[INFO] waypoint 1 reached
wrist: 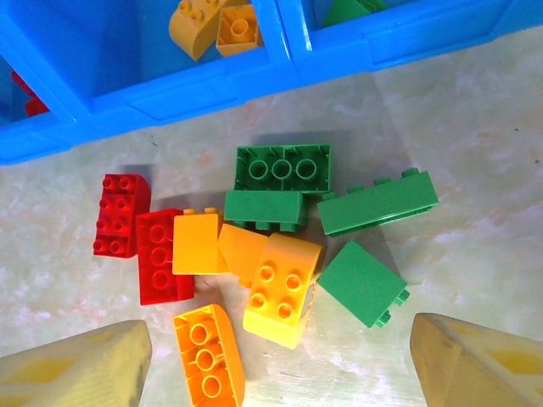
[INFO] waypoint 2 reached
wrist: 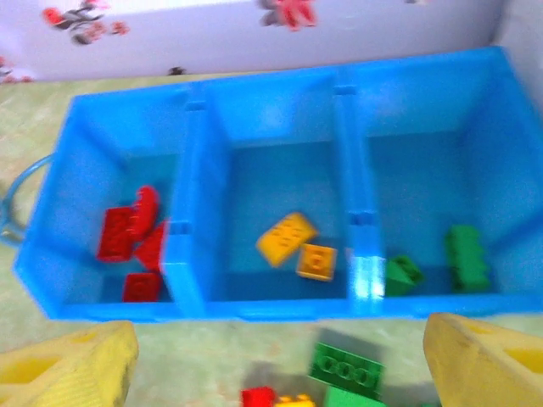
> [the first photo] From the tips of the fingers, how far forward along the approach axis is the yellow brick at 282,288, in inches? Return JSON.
{"result_in": 3.1}
